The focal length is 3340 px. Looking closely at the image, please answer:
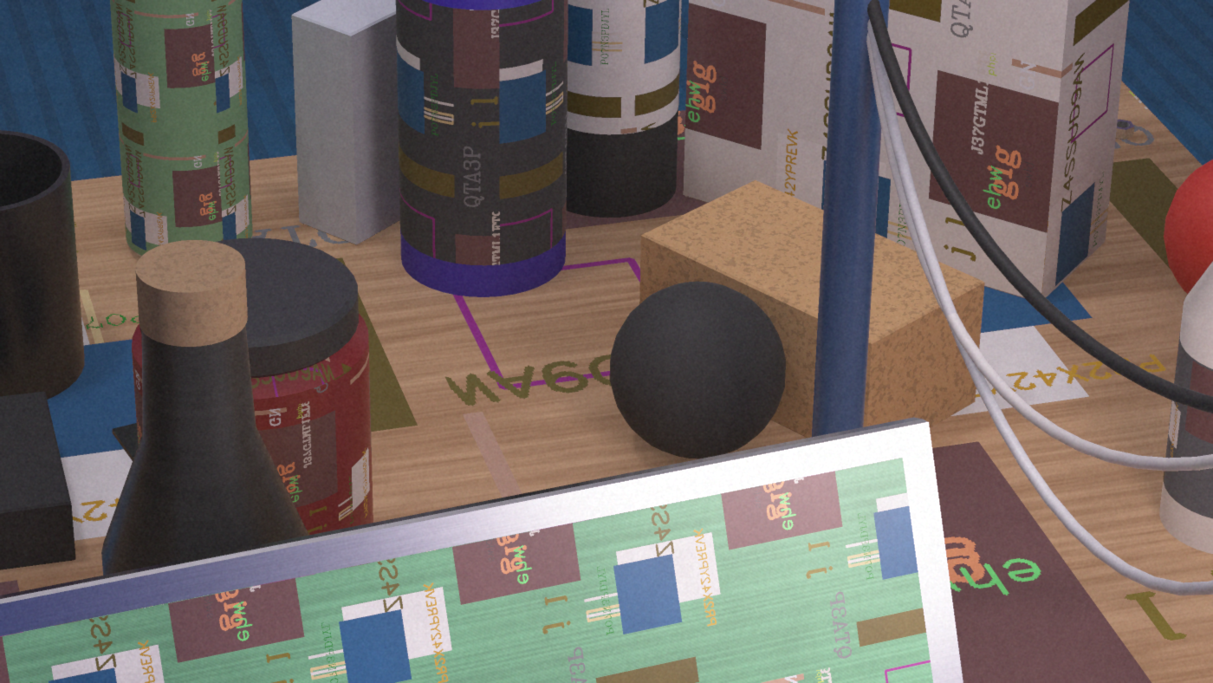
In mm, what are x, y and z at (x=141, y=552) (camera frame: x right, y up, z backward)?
(-131, -60, -942)

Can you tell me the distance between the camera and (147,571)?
0.840 m

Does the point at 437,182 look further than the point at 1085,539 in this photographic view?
Yes

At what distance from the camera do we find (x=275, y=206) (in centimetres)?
144.2

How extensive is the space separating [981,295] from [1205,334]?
0.402 ft

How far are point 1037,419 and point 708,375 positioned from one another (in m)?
0.236

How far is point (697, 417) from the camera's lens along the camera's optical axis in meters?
1.233

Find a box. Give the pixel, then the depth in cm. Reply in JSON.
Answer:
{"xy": [347, 117], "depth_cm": 138.4}

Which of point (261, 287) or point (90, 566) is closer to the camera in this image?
point (261, 287)

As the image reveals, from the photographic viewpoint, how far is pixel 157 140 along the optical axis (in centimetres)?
135.9

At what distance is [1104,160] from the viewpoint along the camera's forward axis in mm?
1394

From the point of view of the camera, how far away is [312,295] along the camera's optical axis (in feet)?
3.688

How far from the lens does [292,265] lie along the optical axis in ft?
3.747

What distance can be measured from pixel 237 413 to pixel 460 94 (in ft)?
1.370

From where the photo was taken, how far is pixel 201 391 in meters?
0.922

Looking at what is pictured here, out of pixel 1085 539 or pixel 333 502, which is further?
pixel 333 502

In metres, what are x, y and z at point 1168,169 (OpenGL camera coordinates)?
(0.250, 0.076, -1.484)

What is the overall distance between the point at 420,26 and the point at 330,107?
0.263ft
